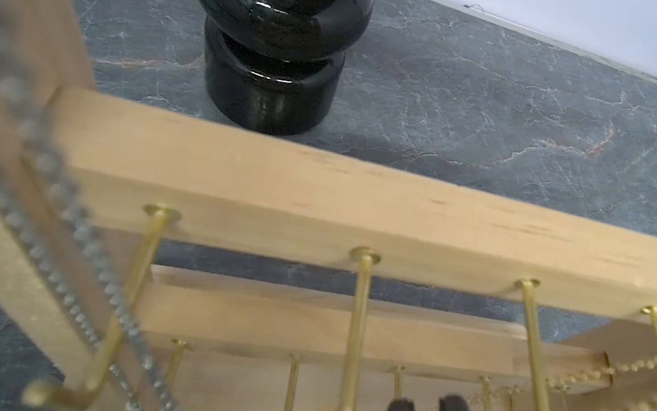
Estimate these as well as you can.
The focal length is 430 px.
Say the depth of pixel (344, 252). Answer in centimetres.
9.1

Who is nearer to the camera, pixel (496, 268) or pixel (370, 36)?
pixel (496, 268)

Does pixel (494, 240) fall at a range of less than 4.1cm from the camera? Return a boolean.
False

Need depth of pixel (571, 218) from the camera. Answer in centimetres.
9.5

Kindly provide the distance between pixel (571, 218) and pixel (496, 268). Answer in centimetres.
2.4

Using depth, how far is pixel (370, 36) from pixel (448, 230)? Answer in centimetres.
34.1

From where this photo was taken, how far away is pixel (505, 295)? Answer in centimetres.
10.3

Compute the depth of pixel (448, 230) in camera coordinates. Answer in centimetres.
8.8

